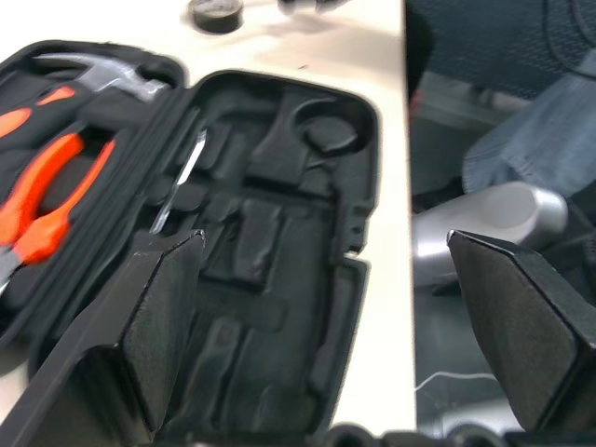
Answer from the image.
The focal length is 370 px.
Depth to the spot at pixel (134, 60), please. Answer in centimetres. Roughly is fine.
The distance from the camera to the spot at pixel (134, 60) is 29 centimetres.
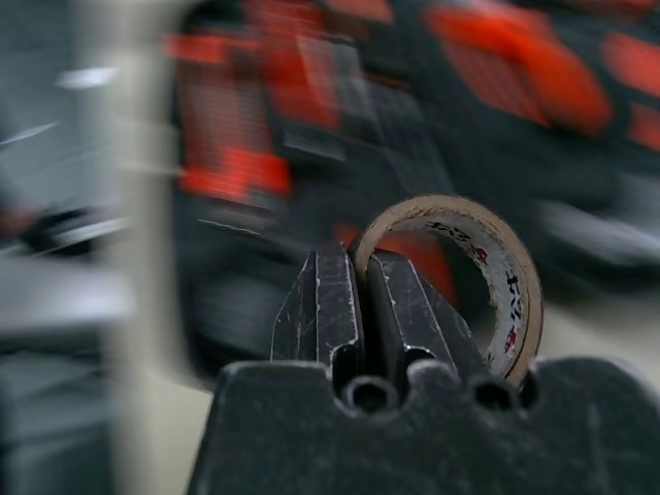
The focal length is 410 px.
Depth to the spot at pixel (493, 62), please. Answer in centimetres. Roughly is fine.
The distance from the camera to the spot at pixel (493, 62) is 22 centimetres.
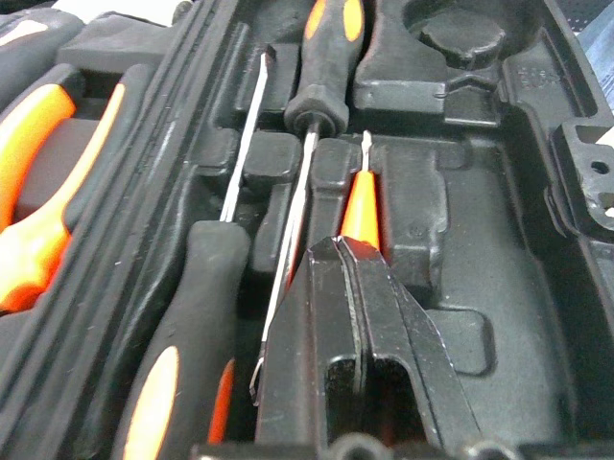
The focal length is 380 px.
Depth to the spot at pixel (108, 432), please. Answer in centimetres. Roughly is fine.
The distance from the camera to the spot at pixel (108, 432) is 9 centimetres.
